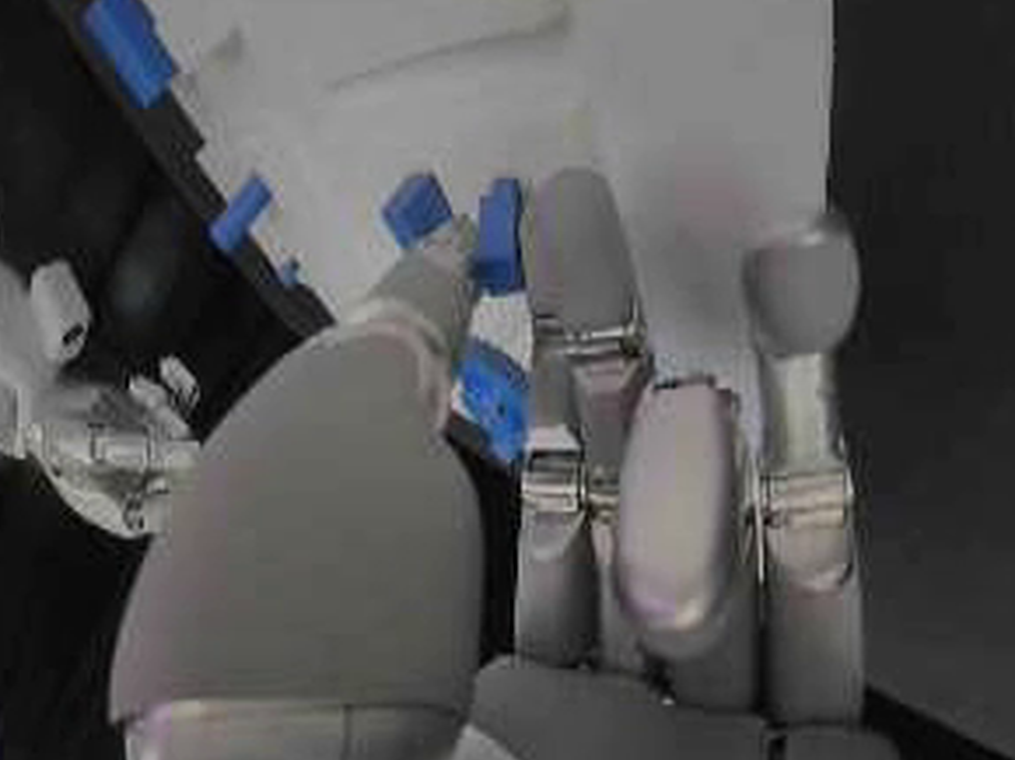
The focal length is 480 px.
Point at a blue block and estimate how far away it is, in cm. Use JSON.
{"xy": [418, 204], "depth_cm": 13.6}
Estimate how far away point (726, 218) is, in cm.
9.8
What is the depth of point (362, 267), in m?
0.250
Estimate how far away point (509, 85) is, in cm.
10.7
